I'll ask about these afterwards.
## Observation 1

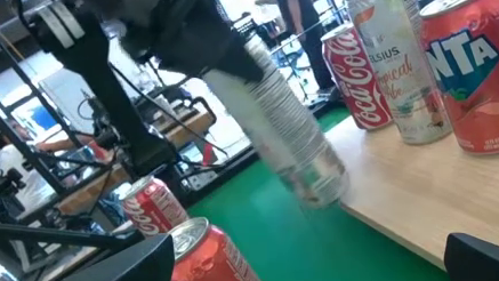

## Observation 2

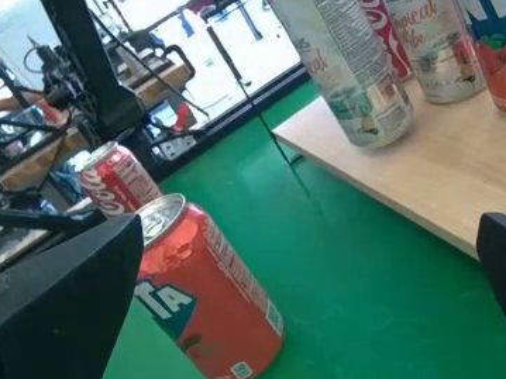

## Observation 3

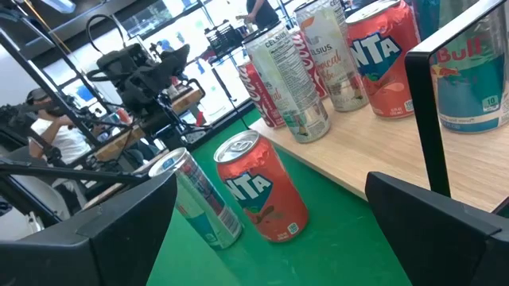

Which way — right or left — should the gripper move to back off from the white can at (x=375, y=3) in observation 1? left
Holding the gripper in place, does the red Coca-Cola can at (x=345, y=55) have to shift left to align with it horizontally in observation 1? Yep.
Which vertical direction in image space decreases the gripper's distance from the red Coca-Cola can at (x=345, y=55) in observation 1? up
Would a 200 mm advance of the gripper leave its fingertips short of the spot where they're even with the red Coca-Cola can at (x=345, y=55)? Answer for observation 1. Yep.
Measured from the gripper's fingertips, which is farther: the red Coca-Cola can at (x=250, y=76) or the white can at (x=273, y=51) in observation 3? red Coca-Cola can
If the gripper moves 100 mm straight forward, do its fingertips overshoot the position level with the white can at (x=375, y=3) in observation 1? Nope.
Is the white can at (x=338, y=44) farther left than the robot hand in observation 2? Nope.
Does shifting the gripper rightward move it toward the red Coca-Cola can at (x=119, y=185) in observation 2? Nope.
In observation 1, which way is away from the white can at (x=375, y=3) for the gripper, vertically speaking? down
